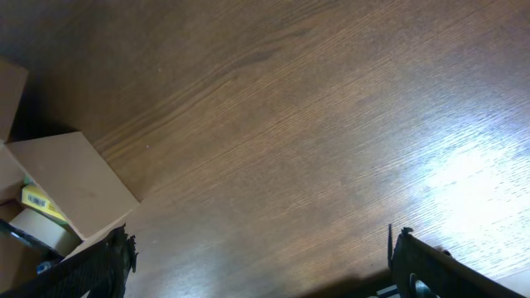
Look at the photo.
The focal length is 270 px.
The horizontal offset in the image from the tool tip to the box seen at x=58, y=160 is 10 in left.
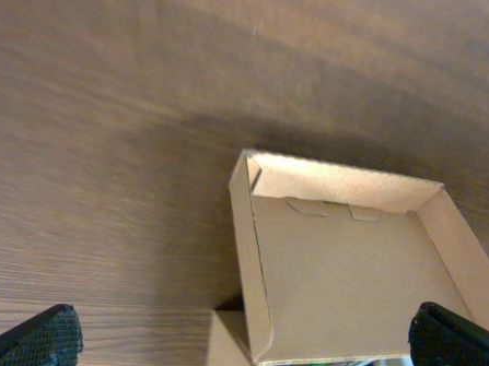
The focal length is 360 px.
The horizontal offset in the image from the tool tip to the box seen at x=358, y=246 is 3 in right.
